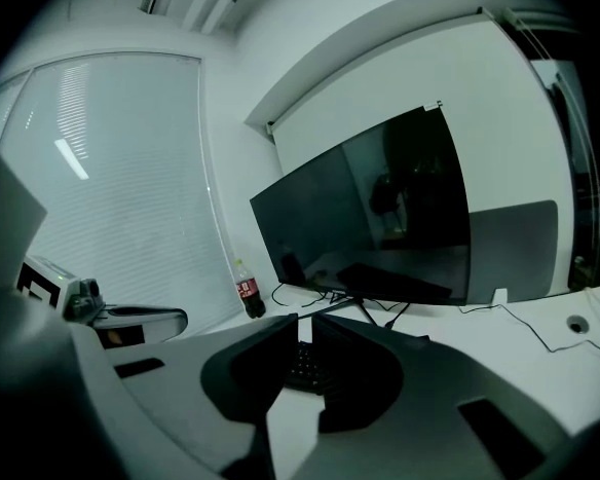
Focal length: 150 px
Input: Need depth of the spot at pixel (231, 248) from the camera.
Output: 71.4 centimetres
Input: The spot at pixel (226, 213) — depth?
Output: 71.2 centimetres
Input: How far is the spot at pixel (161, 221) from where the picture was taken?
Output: 52.7 centimetres
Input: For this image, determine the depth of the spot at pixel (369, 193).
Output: 28.0 centimetres
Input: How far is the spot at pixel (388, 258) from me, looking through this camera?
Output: 29.4 centimetres
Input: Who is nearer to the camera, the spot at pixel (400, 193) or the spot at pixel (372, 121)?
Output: the spot at pixel (400, 193)
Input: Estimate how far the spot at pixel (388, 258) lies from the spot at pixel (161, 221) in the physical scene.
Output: 80.4 centimetres
